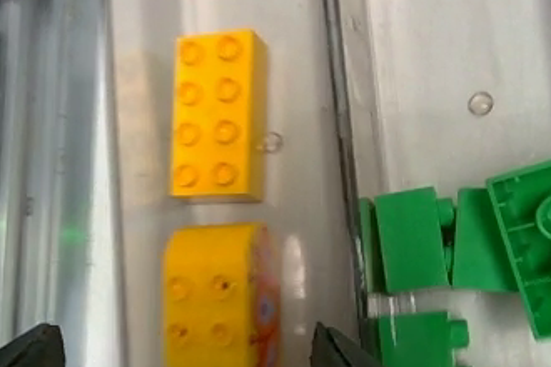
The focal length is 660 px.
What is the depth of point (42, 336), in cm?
13.8
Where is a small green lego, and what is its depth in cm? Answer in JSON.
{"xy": [483, 266], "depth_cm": 19.7}
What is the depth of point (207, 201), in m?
0.265
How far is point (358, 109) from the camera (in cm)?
23.7
